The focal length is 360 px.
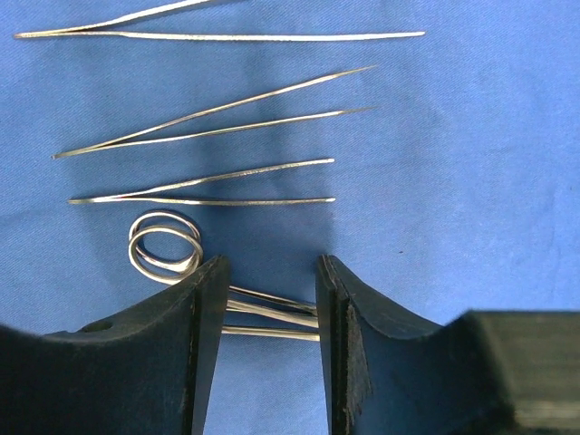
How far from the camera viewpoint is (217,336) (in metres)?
0.127

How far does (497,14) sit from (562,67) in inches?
1.34

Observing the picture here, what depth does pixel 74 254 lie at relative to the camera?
14.2cm

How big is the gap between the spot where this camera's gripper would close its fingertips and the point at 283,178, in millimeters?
35

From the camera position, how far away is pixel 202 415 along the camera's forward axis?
0.106 m

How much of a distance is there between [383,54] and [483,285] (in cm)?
10.8

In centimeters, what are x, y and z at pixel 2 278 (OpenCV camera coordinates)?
(-11.6, 2.3, 14.2)

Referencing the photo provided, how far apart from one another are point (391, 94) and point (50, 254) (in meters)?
0.148

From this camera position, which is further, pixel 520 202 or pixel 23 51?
pixel 520 202

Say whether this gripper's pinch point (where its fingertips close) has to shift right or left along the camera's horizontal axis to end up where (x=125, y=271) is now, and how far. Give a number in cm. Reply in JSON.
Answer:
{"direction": "left", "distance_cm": 6.0}

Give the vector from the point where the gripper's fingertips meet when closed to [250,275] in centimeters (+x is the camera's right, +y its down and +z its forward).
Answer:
(-0.9, 0.6, 0.1)

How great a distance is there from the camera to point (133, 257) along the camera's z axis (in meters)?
0.143

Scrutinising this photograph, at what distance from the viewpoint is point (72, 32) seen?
12.0 centimetres

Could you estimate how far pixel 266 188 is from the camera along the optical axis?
14.1 cm

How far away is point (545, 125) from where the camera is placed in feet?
0.468

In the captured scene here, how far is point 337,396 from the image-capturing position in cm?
9.6

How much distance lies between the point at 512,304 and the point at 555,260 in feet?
0.089

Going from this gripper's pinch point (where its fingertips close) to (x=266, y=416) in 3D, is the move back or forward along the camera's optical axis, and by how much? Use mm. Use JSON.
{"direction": "forward", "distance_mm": 20}

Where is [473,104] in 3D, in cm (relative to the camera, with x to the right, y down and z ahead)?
(7.2, -4.5, 13.8)

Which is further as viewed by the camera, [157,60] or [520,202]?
[520,202]

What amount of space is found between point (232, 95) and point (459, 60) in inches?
3.42

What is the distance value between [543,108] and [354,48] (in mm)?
80

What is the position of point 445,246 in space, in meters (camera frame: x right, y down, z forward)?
(0.067, 0.011, 0.153)

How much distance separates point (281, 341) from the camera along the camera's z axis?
16.0 cm
